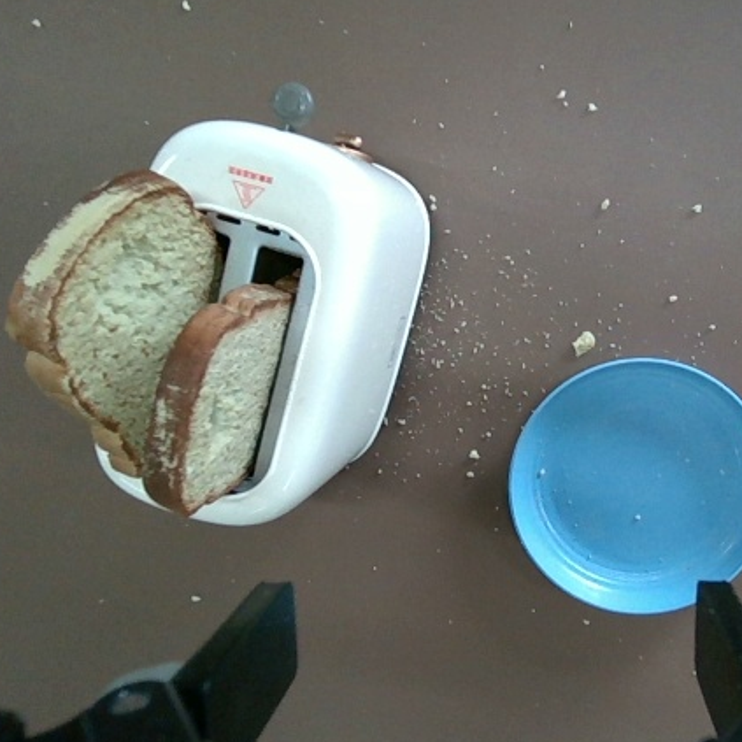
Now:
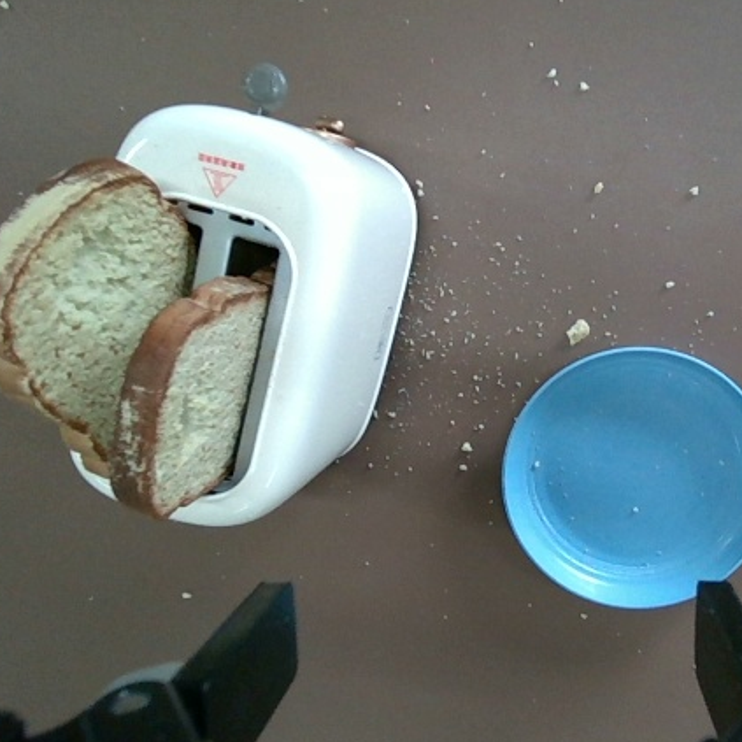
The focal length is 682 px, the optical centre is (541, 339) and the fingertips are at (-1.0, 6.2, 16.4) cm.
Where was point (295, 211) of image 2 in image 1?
[320, 223]
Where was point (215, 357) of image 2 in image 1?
[242, 360]
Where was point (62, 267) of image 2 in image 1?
[103, 272]
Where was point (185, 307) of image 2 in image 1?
[217, 312]
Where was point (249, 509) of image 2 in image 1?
[267, 509]
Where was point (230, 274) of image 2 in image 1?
[256, 282]
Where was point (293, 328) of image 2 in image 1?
[315, 335]
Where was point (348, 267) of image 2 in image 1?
[367, 277]
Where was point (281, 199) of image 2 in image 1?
[307, 211]
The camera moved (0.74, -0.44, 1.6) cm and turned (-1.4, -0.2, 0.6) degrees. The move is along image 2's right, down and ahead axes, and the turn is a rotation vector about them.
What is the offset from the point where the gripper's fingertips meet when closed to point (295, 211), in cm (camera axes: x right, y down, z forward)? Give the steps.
Match in image 1: (320, 223)
Lens distortion: small
Corrected for the turn = (320, 223) rotated by (1.4, 0.2, -0.6) degrees = (320, 208)
Disparity in x = 320 − 295 = 25 px
Pixels from centre = 320 − 541 = -221 px
Depth = (focal length × move right − pixels from centre × move ahead) / disparity = (682 × 0.74 − (-221) × 1.6) / 25 = (504.68 − (-353.6)) / 25 = 858.28 / 25 = 34.3 cm
Right of the camera = (x − centre x) × depth / focal length = (295 − 541) × 34.3 / 682 = -12.4 cm
Down from the camera = (y − centre y) × depth / focal length = (211 − 339) × 34.3 / 682 = -6.4 cm
Offset = (right, down, depth) − fingertips = (-12.4, -6.4, 34.3) − (-1.0, 6.2, 16.4) = (-11.4, -12.6, 17.9) cm
Would closing now pinch that exact spot? no
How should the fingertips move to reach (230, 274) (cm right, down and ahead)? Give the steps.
Match in image 1: (256, 282)
Lens distortion: small
Corrected for the turn = (256, 282) rotated by (1.4, 0.2, -0.6) degrees = (257, 268)
Disparity in x = 257 − 230 = 27 px
Pixels from centre = 257 − 541 = -284 px
Depth = (focal length × move right − pixels from centre × move ahead) / disparity = (682 × 0.74 − (-284) × 1.6) / 27 = (504.68 − (-454.4)) / 27 = 959.08 / 27 = 35.5 cm
Right of the camera = (x − centre x) × depth / focal length = (230 − 541) × 35.5 / 682 = -16.2 cm
Down from the camera = (y − centre y) × depth / focal length = (274 − 339) × 35.5 / 682 = -3.4 cm
Offset = (right, down, depth) − fingertips = (-16.2, -3.4, 35.5) − (-1.0, 6.2, 16.4) = (-15.2, -9.6, 19.1) cm
Would closing now pinch that exact spot? no
